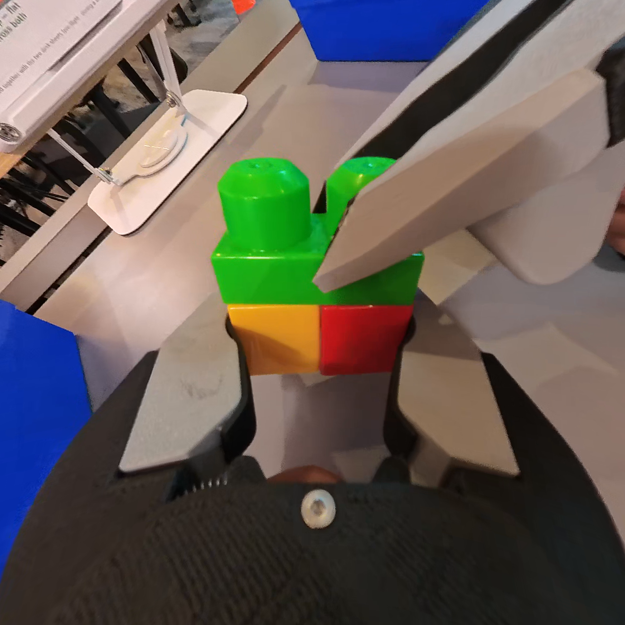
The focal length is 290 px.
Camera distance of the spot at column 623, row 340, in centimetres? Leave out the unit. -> 12.4
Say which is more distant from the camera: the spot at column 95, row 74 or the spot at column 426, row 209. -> spot at column 95, row 74
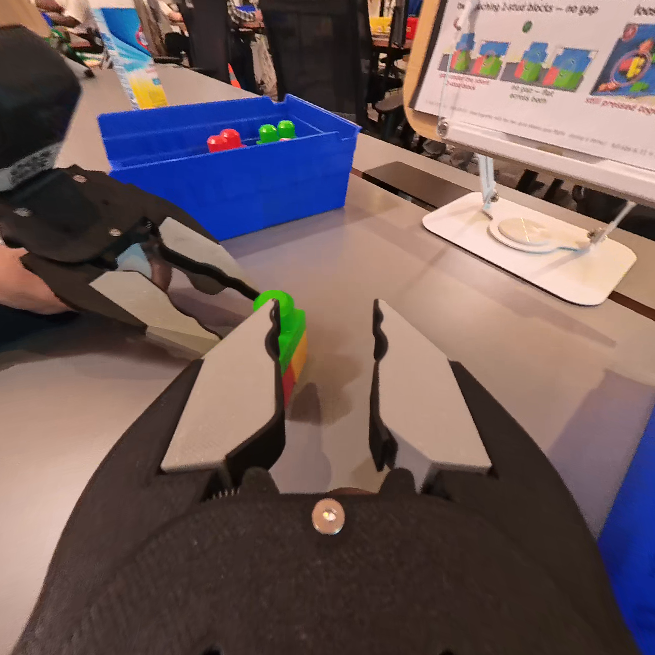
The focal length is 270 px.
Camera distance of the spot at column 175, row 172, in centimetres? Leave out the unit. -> 27.2
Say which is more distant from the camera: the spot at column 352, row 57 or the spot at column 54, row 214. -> spot at column 352, row 57
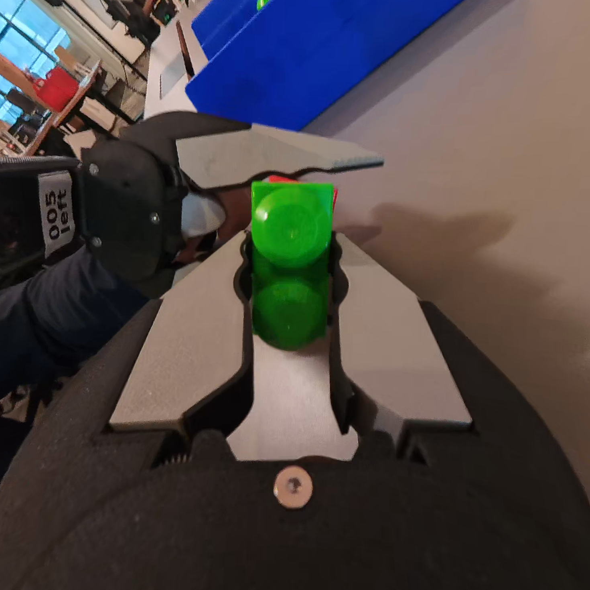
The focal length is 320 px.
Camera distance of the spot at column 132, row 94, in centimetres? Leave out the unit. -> 458.2
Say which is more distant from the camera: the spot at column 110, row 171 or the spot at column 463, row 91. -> spot at column 463, row 91
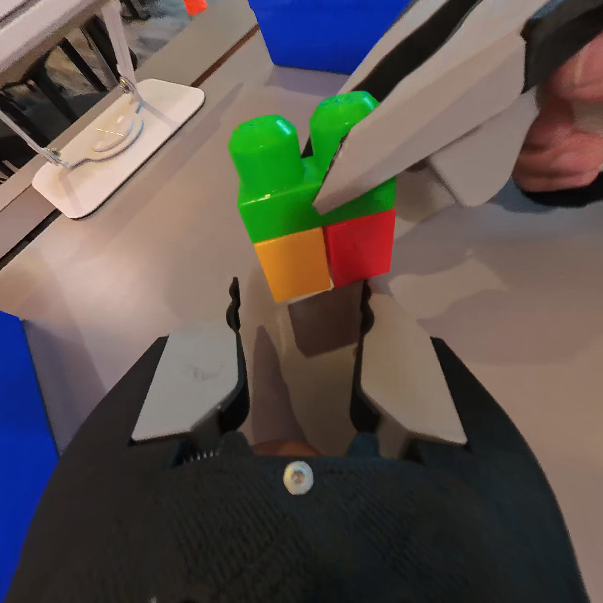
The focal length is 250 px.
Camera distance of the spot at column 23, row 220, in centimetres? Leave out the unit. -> 31.5
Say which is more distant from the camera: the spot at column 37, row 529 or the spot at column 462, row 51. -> spot at column 462, row 51
